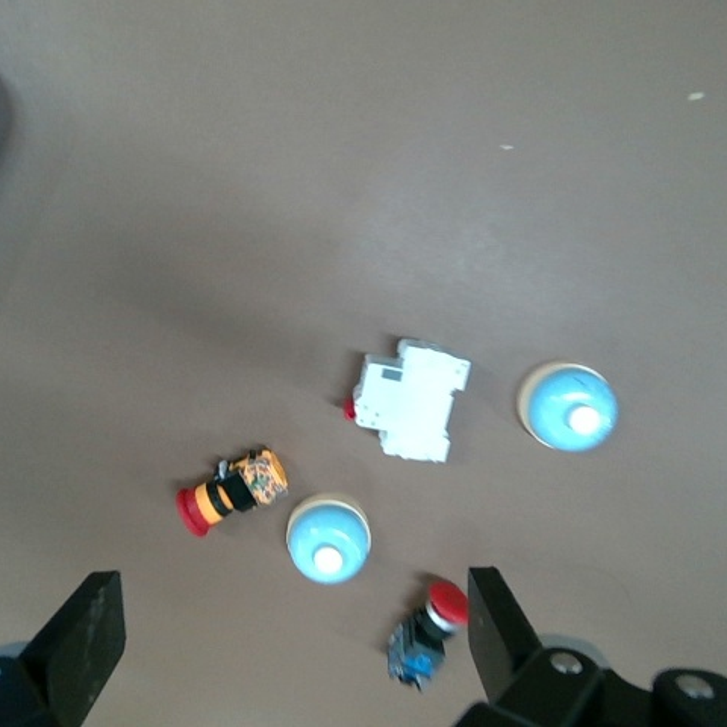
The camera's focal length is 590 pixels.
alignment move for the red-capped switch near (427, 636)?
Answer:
8.5 cm to the right, 17.8 cm down.
